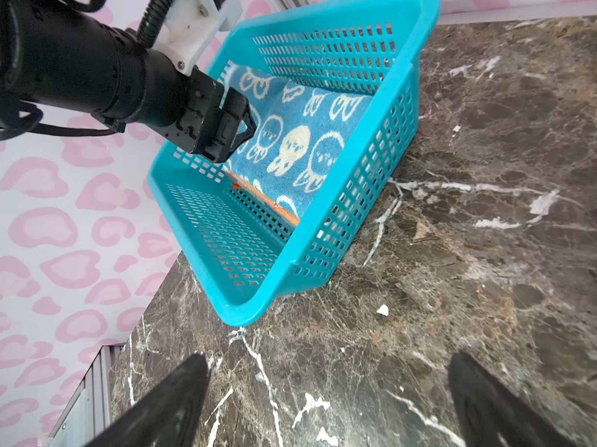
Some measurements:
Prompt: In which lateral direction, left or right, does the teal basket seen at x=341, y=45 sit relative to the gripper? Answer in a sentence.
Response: To line up with the teal basket seen at x=341, y=45, the gripper must shift right.

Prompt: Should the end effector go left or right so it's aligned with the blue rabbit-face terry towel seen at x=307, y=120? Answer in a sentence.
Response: To grasp the blue rabbit-face terry towel seen at x=307, y=120, the jaws have to slide left.

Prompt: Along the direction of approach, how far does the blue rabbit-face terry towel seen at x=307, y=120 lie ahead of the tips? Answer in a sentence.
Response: The along-axis distance from the fingertips to the blue rabbit-face terry towel seen at x=307, y=120 works out to 24.7cm.

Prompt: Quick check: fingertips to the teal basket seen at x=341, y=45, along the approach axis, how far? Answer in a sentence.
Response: The forward distance from the fingertips along the gripper's pointing direction to the teal basket seen at x=341, y=45 is 24.6cm.

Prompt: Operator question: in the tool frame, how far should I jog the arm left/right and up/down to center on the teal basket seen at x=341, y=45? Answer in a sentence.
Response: To line the gripper up with the teal basket seen at x=341, y=45 in its own frame, it should move 1.9cm right and 12.5cm up.

